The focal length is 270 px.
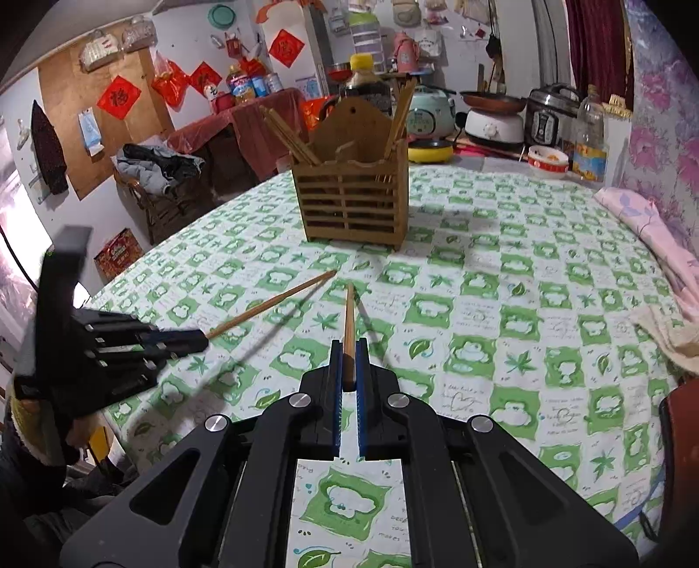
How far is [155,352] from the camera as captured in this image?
0.521ft

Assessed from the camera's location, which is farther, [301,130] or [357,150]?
[301,130]

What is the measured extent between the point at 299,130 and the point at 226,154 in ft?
2.369

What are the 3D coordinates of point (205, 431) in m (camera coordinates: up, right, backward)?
(-0.039, -0.038, -0.055)

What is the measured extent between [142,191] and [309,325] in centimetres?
194.2

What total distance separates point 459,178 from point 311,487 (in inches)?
23.67

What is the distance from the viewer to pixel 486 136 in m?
0.726

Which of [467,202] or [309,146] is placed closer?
[309,146]

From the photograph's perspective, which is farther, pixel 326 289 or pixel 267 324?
pixel 326 289

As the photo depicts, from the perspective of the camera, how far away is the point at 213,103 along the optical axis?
136.9 centimetres

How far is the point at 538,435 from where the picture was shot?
137 mm

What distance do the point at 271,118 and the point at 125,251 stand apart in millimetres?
2183

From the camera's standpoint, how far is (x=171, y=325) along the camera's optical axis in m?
0.280

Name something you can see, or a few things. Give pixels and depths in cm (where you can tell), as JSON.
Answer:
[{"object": "dark sauce bottle", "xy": [365, 81], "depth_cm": 30.1}, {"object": "plastic bottle", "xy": [590, 140]}, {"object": "round table", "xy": [524, 306], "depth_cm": 23.6}, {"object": "rice cooker", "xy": [430, 116], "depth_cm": 80.3}, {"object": "pink cloth", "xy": [655, 236]}, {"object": "bowl", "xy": [548, 162], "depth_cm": 48.3}]

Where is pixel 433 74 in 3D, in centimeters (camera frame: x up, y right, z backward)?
(181.7, 73.9, -178.7)

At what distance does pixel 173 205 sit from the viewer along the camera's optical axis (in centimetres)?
174.8

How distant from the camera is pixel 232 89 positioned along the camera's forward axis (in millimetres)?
1431

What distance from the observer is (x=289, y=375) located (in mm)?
220
